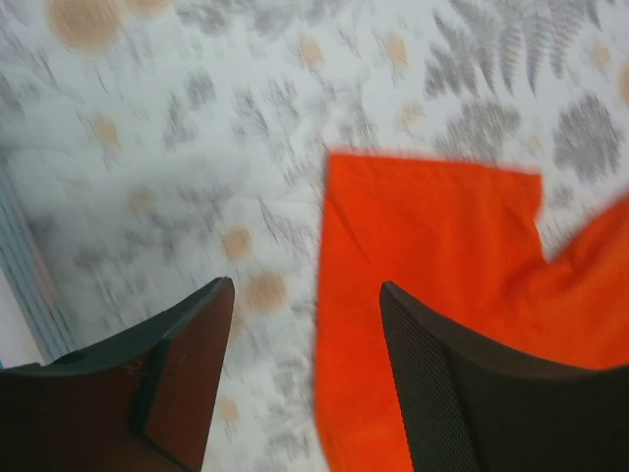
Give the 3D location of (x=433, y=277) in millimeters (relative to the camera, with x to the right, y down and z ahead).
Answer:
(91, 27, 277)

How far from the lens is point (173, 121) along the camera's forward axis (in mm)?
239

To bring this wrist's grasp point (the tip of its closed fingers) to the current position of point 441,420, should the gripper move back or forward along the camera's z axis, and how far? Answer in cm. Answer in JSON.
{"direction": "back", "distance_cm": 6.8}

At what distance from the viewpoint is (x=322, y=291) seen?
26.8 centimetres

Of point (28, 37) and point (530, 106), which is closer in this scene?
point (28, 37)

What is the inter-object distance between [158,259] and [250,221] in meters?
0.064

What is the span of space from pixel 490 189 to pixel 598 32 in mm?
132

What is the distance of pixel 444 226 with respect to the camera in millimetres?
272

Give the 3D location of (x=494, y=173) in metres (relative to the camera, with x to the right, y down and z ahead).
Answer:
(0.134, -0.047, 0.273)

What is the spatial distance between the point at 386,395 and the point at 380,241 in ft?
0.382

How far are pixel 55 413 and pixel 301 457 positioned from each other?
0.272m

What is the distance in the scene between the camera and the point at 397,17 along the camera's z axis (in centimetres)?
24.9

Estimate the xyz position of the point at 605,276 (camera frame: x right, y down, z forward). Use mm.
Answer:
(229, 28, 291)

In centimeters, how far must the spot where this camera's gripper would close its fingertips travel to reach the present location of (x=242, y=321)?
12.7

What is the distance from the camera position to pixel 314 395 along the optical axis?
27.8cm

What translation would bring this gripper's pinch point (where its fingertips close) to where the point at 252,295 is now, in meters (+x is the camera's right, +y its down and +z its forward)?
(-0.036, 0.020, 0.112)

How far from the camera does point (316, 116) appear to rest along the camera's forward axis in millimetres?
251

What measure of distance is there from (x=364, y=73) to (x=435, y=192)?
0.308 ft

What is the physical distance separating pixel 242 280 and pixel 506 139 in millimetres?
210

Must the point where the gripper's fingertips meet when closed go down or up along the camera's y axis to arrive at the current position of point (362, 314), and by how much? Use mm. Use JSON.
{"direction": "down", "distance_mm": 35}

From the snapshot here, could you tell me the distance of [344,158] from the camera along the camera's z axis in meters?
0.257

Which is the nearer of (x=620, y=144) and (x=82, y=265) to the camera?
(x=82, y=265)

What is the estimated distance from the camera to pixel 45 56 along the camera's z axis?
0.225 m

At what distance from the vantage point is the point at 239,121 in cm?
24.5

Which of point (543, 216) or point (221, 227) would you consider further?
point (543, 216)
